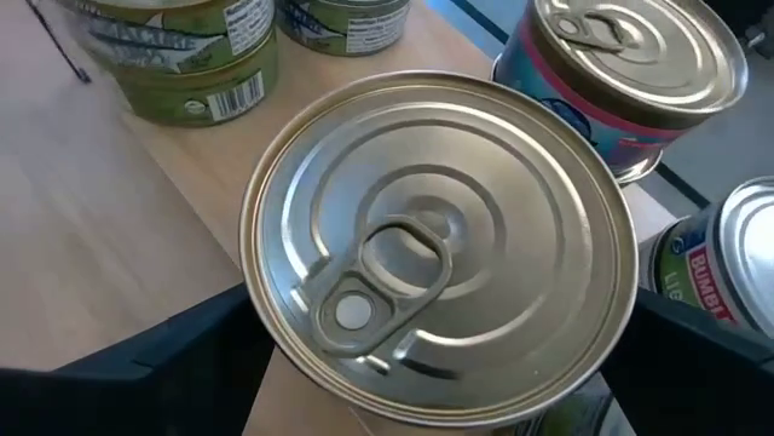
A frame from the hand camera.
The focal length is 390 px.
Projected onto the approach axis, the distance from the fingertips to the labelled tin at x=202, y=98 comes to 91 mm.
Aiming the tool tip at the labelled tin at x=202, y=98 without moving forward requires 98 mm to the left and 44 mm up.
Straight-line range from the fingertips to the dull silver lid at x=439, y=248: 27 mm.
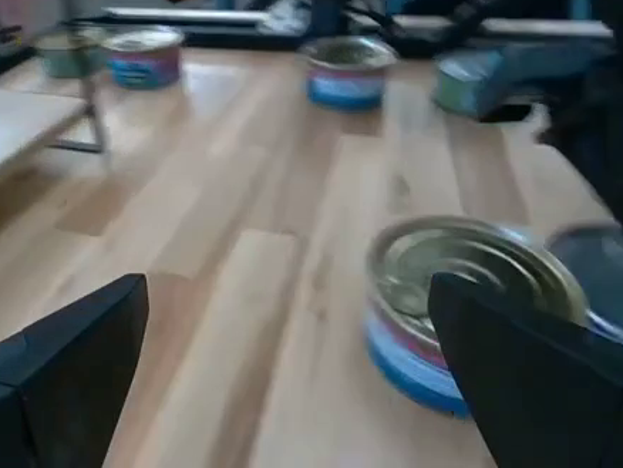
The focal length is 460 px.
Projected onto the approach axis, the distance from the fingertips to the can at x=142, y=49 comes to 405 mm.
Aiming the tool tip at the can at x=142, y=49 without moving forward requires 124 mm to the left and 56 mm up.
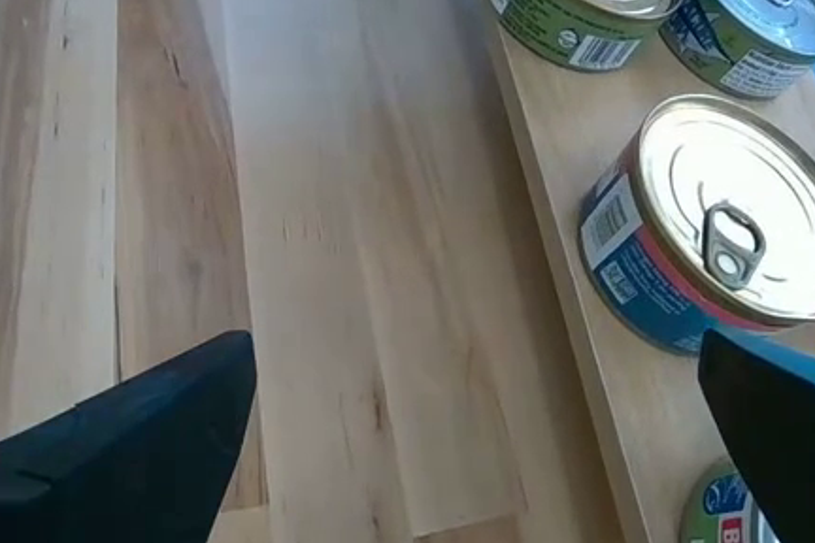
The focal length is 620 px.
Projected onto the approach axis, the distance from the fingertips to the green-sided tin at x=578, y=10 comes to 169 mm.
Aiming the tool tip at the can at x=749, y=31 without moving forward requires 134 mm to the right and 51 mm up.
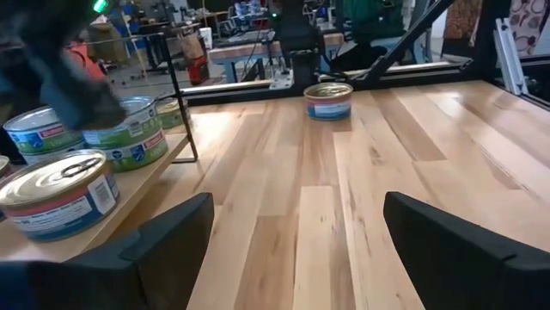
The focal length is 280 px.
Projected onto the approach axis, the distance from the fingertips to the green-sided tin at x=134, y=156 comes to 199 mm.
